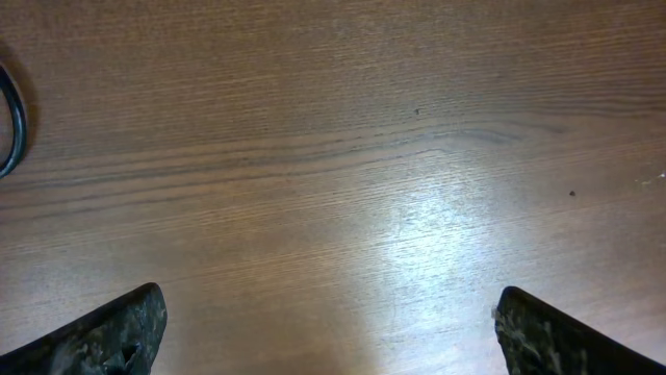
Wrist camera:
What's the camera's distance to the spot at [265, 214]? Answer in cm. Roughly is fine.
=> 25 cm, roughly.
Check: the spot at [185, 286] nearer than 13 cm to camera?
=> no
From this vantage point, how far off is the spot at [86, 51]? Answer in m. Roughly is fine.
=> 0.19 m, roughly.
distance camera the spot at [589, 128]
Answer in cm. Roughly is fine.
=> Maybe 27 cm.
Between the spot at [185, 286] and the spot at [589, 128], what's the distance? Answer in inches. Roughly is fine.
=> I'd say 14 in.
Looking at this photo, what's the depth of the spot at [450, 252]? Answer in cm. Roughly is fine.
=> About 30 cm from the camera.
